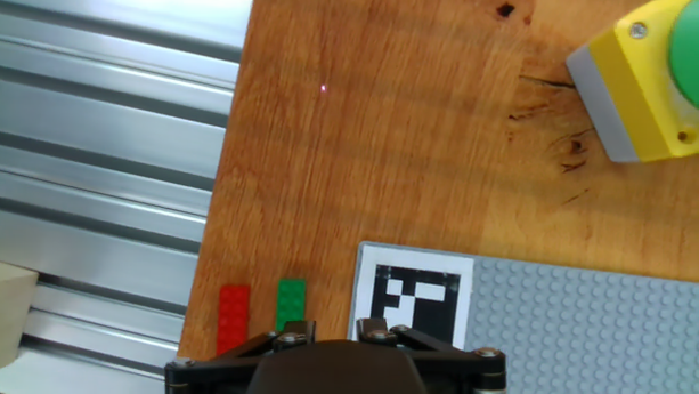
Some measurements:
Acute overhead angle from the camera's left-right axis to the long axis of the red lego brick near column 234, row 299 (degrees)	88
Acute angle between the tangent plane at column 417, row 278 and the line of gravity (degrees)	89
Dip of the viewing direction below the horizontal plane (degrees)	88
